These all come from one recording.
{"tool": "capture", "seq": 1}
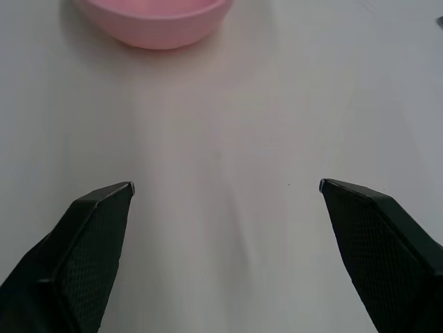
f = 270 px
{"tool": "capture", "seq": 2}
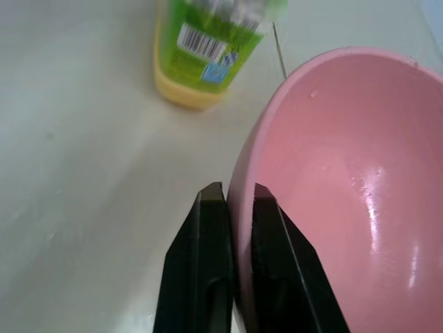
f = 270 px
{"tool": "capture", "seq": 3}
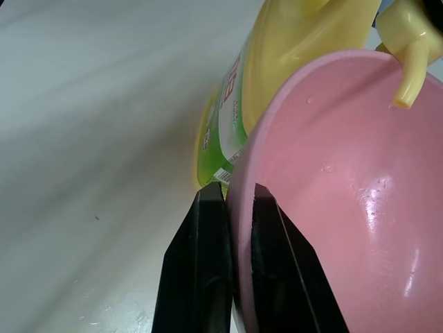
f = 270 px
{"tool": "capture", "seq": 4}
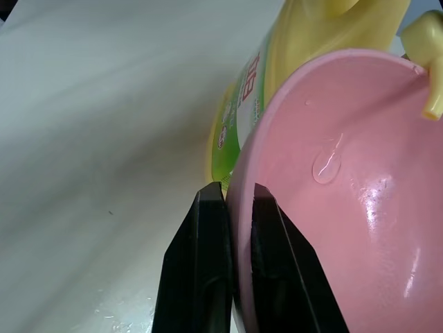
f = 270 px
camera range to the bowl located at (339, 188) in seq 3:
141mm.
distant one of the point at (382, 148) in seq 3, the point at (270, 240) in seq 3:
The point at (382, 148) in seq 3.
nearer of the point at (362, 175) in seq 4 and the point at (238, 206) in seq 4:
The point at (238, 206) in seq 4.
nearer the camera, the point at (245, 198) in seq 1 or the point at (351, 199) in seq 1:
The point at (351, 199) in seq 1.
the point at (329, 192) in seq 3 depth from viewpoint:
140mm.
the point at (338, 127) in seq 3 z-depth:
128mm.
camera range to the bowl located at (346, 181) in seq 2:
144mm.
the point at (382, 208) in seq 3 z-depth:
149mm.
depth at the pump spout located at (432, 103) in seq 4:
112mm.
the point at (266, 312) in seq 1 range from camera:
166mm.
